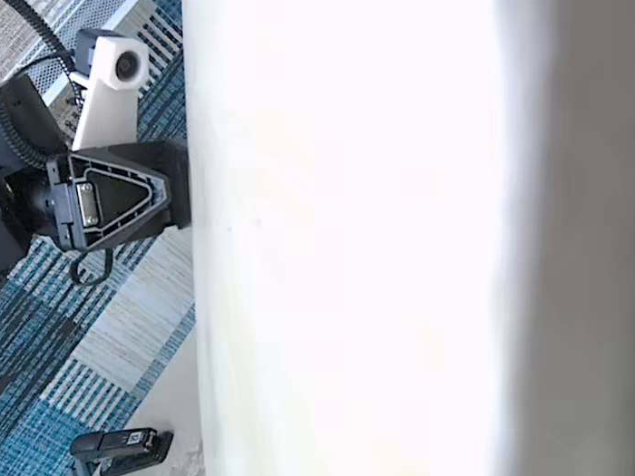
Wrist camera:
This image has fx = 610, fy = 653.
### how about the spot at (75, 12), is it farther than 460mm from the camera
yes

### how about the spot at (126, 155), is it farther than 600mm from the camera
no

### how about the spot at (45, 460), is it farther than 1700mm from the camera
no

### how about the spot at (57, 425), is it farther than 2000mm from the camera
no

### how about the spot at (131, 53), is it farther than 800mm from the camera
no

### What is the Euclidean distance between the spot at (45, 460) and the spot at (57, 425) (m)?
Around 0.050m, point to point.

